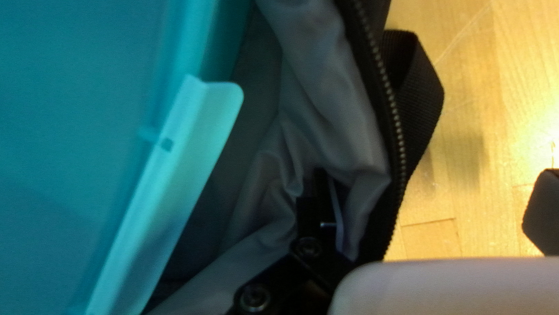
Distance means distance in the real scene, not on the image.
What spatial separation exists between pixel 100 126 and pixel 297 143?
7.0 centimetres

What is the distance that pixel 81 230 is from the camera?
115mm

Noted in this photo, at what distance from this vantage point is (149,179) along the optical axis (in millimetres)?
104

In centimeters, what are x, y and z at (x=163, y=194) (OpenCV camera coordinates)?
(-3.5, 1.1, 10.7)

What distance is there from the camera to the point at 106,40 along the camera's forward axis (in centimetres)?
9.7

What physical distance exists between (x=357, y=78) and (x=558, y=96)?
0.111 meters

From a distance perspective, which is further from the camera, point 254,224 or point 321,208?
point 254,224

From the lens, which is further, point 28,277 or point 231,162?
point 231,162

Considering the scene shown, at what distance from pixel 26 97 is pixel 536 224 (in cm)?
18.8

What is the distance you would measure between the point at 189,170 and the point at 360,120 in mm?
58

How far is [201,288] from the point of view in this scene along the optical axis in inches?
5.81

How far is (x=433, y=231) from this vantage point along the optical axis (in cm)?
18.6

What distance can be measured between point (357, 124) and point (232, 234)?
89mm

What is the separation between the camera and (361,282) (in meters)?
0.075

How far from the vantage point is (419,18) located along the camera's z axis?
15.8cm

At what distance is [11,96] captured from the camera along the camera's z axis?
10.6 centimetres

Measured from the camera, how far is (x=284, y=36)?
11.5 centimetres

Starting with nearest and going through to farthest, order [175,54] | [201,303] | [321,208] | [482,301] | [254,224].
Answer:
[482,301] < [175,54] < [321,208] < [201,303] < [254,224]

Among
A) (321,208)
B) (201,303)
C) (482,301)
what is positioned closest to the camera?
(482,301)

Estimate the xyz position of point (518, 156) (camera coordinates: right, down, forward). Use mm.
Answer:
(115, 0, 168)

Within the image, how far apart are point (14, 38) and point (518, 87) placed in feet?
0.638

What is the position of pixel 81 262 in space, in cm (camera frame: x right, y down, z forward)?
(-6.7, 3.6, 11.9)

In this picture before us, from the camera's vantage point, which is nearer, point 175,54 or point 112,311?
point 175,54
